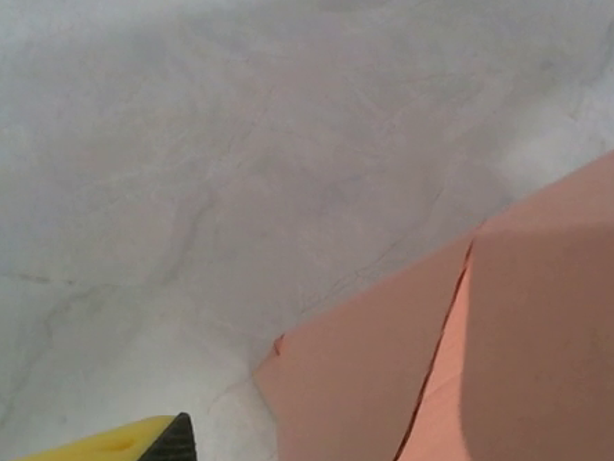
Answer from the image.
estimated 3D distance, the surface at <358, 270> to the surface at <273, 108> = 8.0 cm
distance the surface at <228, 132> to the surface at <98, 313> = 8.9 cm
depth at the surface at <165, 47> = 23.5 cm
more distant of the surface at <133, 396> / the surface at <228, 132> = the surface at <228, 132>
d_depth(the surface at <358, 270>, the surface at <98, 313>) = 3.3 cm
